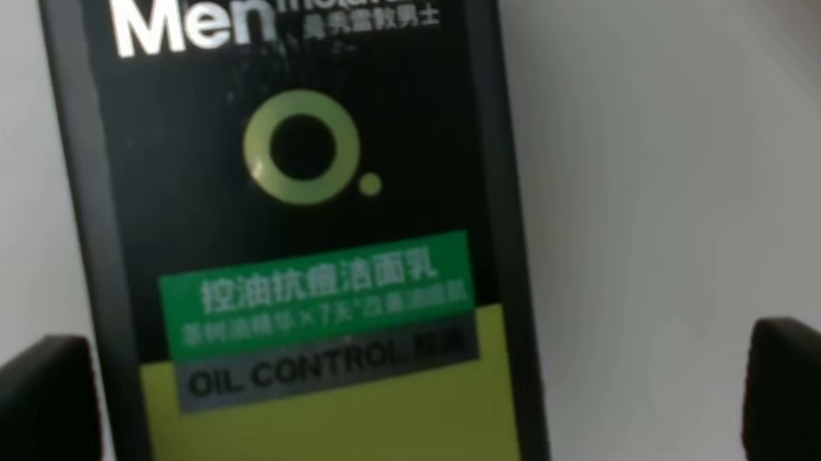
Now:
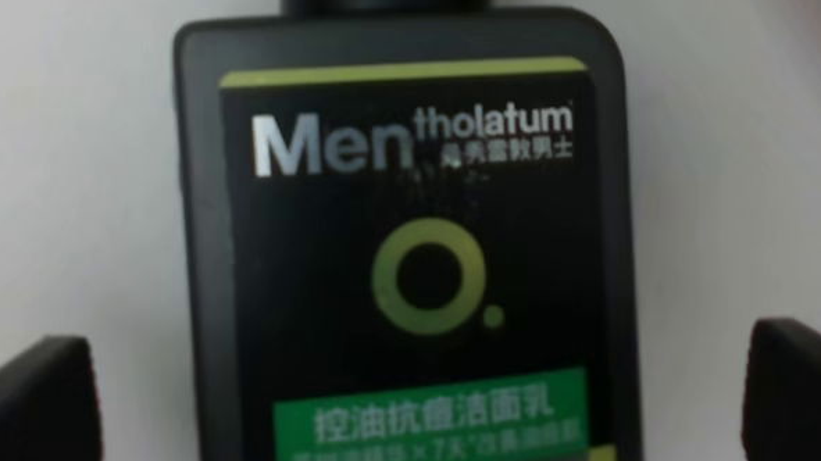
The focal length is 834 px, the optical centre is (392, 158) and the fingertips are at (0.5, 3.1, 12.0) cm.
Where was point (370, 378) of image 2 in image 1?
[252, 249]
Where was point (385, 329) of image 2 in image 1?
[262, 200]
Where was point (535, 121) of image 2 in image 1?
out of view
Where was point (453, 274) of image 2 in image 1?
[326, 144]
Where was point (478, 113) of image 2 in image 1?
out of view
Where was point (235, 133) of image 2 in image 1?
[93, 15]
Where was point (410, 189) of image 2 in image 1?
[275, 62]
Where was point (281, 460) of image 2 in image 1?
[171, 331]
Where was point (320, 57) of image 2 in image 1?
out of view
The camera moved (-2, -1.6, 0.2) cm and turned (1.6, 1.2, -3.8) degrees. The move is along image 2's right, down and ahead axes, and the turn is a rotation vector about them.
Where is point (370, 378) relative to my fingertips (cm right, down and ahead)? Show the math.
In image 1: (252, 249)
Lens distortion: small
With the camera's turn undone = (252, 249) rotated by (-1.6, -1.2, 3.8) degrees = (227, 263)
Shift in x = 227 - 370 = -143 px
Pixels from centre = 227 - 392 = -165 px
Depth = (focal length * move right - pixels from centre * move ahead) / shift = (834 * (-2) - (-165) * 0.2) / (-143) = (-1668 - (-33)) / (-143) = -1635 / (-143) = 11.4 cm
Right of the camera = (x - centre x) * depth / focal length = (370 - 392) * 11.4 / 834 = -0.3 cm
Down from the camera = (y - centre y) * depth / focal length = (378 - 158) * 11.4 / 834 = 3.0 cm
From the fingertips = (right, down, depth) - fingertips = (-0.3, 3.0, 11.4) - (0.5, 3.1, 12.0) = (-0.8, -0.1, -0.6) cm
Would closing now pinch that exact spot? yes
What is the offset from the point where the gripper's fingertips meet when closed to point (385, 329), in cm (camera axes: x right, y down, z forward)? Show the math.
In image 1: (262, 200)
Lens distortion: small
With the camera's turn undone = (262, 200) rotated by (-1.6, -1.2, 3.8) degrees = (241, 214)
Shift in x = 241 - 385 = -144 px
Pixels from centre = 241 - 392 = -151 px
Depth = (focal length * move right - pixels from centre * move ahead) / shift = (834 * (-2) - (-151) * 0.2) / (-144) = (-1668 - (-30.2)) / (-144) = -1637.8 / (-144) = 11.4 cm
Right of the camera = (x - centre x) * depth / focal length = (385 - 392) * 11.4 / 834 = -0.1 cm
Down from the camera = (y - centre y) * depth / focal length = (329 - 158) * 11.4 / 834 = 2.3 cm
From the fingertips = (right, down, depth) - fingertips = (-0.1, 2.3, 11.4) - (0.5, 3.1, 12.0) = (-0.6, -0.8, -0.6) cm
Would closing now pinch that exact spot? yes
